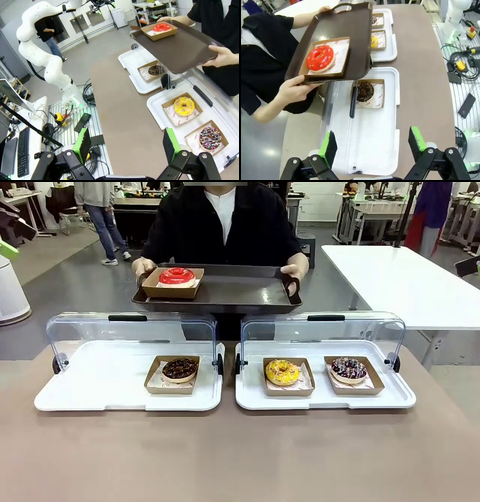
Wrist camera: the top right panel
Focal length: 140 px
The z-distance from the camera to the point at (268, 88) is 49.3 cm.
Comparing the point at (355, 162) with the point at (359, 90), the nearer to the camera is the point at (355, 162).
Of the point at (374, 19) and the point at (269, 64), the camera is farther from the point at (374, 19).
